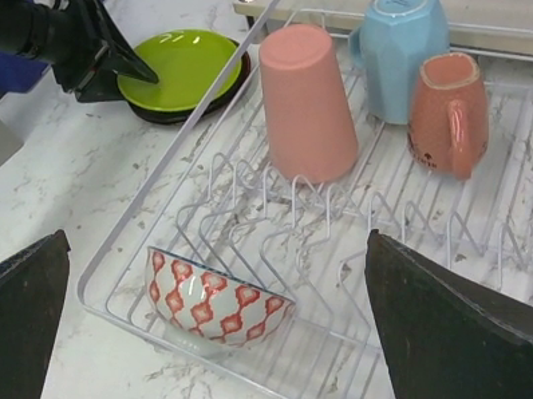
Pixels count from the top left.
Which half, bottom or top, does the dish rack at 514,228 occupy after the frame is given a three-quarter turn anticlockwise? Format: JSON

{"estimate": "bottom"}

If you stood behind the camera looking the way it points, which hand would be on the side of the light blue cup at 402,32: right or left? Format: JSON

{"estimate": "right"}

